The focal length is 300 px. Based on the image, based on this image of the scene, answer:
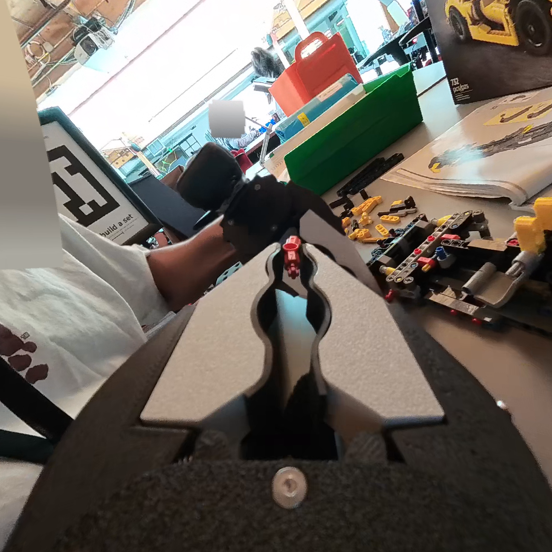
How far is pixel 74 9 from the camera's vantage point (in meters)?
4.05

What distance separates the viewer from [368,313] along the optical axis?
90 mm

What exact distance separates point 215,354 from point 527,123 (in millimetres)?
428

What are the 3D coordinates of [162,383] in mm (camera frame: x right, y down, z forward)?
(-26, 25, 72)

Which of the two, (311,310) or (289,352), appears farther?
(289,352)

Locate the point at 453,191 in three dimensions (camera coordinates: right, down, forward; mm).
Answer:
(191, -90, 315)

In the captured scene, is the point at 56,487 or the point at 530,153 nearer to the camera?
the point at 56,487

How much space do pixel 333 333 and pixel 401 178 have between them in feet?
1.36

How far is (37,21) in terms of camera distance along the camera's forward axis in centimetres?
408.8

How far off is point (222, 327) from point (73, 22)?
232.56 inches

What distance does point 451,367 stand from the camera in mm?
72

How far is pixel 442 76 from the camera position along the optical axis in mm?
738

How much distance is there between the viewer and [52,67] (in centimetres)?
431.1

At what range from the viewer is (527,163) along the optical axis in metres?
0.26

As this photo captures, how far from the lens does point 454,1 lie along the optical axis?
41.9cm

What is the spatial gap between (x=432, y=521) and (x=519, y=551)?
0.038 feet

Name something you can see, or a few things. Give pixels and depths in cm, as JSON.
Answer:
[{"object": "framed marker sign", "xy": [78, 183], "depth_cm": 66.0}, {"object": "small red connector pin", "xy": [291, 256], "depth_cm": 13.7}]
